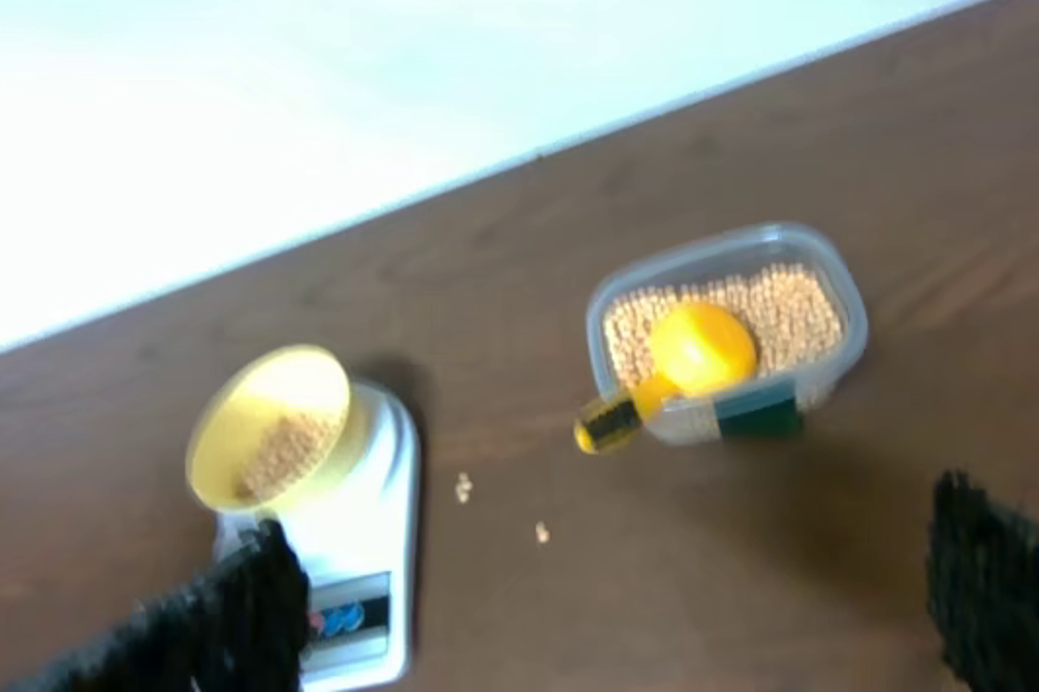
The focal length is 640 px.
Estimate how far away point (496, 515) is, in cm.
42.4
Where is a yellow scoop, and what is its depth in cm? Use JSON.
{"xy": [704, 357], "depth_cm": 35.6}
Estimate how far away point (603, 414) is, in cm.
30.6
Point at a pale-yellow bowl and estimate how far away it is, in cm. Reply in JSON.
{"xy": [293, 383], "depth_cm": 46.1}
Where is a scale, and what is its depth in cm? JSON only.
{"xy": [349, 529], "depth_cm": 41.5}
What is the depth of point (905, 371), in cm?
40.0
